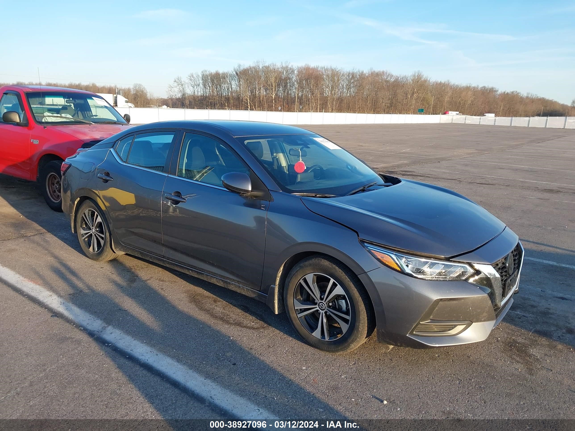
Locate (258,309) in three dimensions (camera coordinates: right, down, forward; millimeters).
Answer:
(-272, 881, 4219)

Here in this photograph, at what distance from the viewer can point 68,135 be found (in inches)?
297

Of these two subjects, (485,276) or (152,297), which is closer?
(485,276)

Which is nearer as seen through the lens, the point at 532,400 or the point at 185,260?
the point at 532,400

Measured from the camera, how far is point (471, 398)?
2973 millimetres

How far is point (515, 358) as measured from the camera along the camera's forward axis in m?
3.47

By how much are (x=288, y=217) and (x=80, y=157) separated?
327cm

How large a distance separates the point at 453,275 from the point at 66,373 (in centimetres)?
274

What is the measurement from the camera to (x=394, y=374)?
3238mm

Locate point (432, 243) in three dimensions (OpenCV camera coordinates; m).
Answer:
(1.01, 0.20, 3.16)

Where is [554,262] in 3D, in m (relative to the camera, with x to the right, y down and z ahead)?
(3.41, 0.60, 5.77)

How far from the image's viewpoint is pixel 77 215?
5.50 metres

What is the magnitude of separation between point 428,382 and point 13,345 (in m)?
3.10

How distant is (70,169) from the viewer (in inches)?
218

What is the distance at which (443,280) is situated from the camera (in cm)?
304

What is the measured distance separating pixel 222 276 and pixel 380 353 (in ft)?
4.90

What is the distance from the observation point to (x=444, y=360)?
344 cm

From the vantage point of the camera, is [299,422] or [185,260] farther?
[185,260]

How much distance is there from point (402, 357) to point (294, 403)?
104cm

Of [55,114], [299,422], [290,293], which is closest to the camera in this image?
[299,422]

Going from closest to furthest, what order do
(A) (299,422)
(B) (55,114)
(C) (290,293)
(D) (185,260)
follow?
(A) (299,422), (C) (290,293), (D) (185,260), (B) (55,114)

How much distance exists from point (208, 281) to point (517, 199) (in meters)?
8.53

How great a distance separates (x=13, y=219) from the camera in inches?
280
